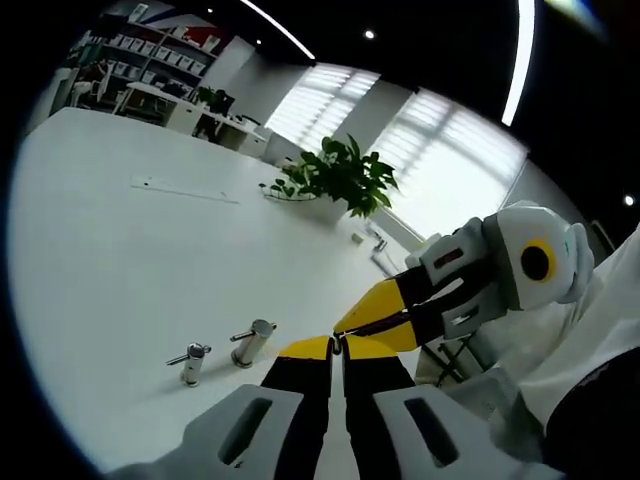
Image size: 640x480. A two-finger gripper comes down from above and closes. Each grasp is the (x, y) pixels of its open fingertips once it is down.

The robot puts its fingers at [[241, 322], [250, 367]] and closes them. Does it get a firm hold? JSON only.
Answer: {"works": true}

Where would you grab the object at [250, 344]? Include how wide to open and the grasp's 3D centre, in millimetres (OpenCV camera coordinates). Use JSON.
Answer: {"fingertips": [[246, 327], [256, 360]], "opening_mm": 38, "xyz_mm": [-80, 96, 179]}

